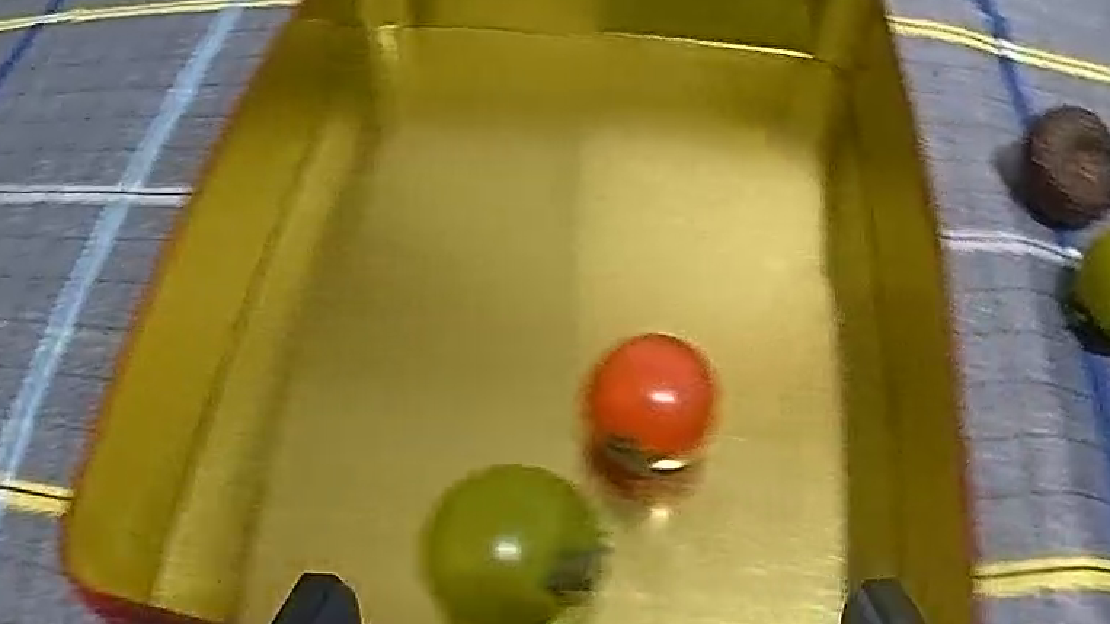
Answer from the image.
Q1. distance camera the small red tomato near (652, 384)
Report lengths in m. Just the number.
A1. 0.197

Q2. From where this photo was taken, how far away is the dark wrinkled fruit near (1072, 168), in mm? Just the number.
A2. 251

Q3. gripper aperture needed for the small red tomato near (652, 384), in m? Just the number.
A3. 0.029

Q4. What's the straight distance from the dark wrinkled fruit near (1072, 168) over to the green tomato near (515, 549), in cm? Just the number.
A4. 21.0

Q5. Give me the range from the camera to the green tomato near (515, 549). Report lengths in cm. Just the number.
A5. 17.1

